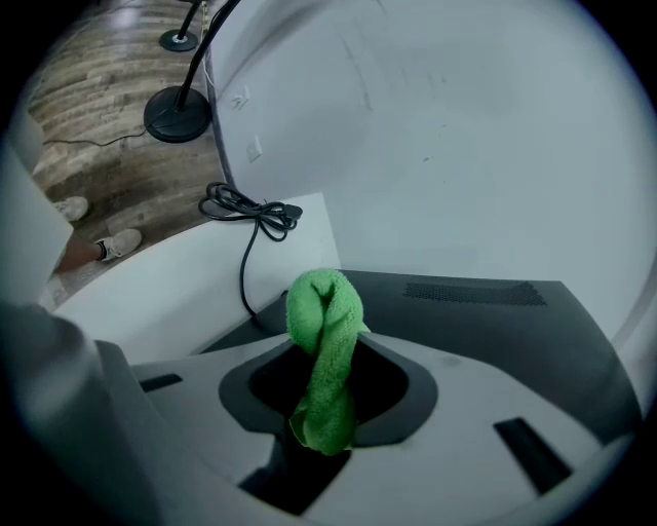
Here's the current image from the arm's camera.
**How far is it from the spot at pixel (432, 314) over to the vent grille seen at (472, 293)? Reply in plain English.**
They're about 77 mm apart.

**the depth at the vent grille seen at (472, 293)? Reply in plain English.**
Its depth is about 163 mm.

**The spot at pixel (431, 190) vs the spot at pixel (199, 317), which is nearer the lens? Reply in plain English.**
That would be the spot at pixel (199, 317).

